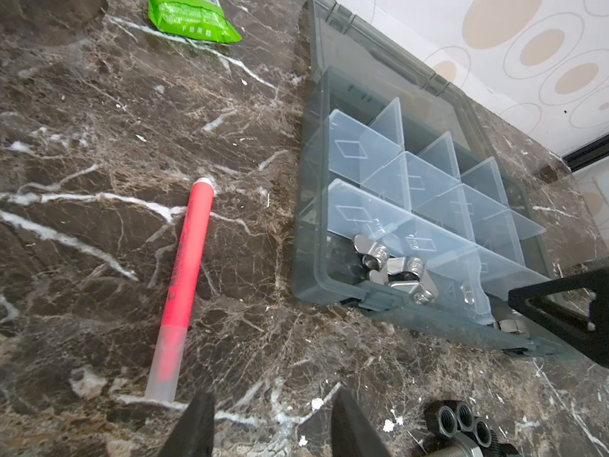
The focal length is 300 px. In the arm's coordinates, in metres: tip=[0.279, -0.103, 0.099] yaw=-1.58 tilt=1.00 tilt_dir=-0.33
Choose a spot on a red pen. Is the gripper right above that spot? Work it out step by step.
Red pen: at (182, 285)
Spot straight below the gripper: (197, 408)
Gap right in the image ≈ -0.019 m
Gap up in the image ≈ 0.061 m
Image right, in the arm's axes = (cos(yaw), sin(yaw)) = (cos(-1.58), sin(-1.58)) = (-0.009, -1.000)
Image up, in the arm's axes = (-sin(yaw), cos(yaw)) = (1.000, -0.009)
Move = gap right * image right + gap up * image up = -0.019 * (-0.009, -1.000) + 0.061 * (1.000, -0.009) = (0.061, 0.018) m
New position = tip + move = (0.279, -0.103) + (0.061, 0.018) = (0.340, -0.085) m
Length of the move = sqrt(0.061^2 + 0.018^2) = 0.064 m
Lined up (within 0.02 m)? 0.064 >= 0.02, so no
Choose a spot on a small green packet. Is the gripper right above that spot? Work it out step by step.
Small green packet: at (189, 13)
Spot straight below the gripper: (197, 408)
Gap right in the image ≈ -0.044 m
Gap up in the image ≈ 0.284 m
Image right, in the arm's axes = (cos(yaw), sin(yaw)) = (cos(-1.58), sin(-1.58)) = (-0.009, -1.000)
Image up, in the arm's axes = (-sin(yaw), cos(yaw)) = (1.000, -0.009)
Move = gap right * image right + gap up * image up = -0.044 * (-0.009, -1.000) + 0.284 * (1.000, -0.009) = (0.284, 0.041) m
New position = tip + move = (0.279, -0.103) + (0.284, 0.041) = (0.563, -0.062) m
Length of the move = sqrt(0.284^2 + 0.041^2) = 0.287 m
Lined up (within 0.02 m)? 0.287 >= 0.02, so no
